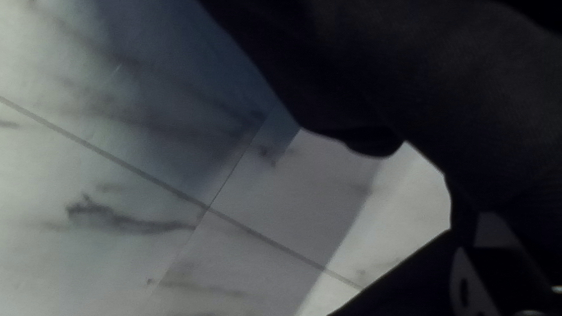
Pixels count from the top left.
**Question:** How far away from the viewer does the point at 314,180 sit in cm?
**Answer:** 38.9 cm

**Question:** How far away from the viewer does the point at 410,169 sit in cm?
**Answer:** 42.9 cm

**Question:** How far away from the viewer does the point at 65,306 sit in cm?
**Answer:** 32.9 cm

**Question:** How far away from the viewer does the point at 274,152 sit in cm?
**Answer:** 36.7 cm

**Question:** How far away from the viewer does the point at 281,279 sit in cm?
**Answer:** 40.4 cm

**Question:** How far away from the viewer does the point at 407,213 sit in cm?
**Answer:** 44.3 cm

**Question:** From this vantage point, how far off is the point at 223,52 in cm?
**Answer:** 32.9 cm

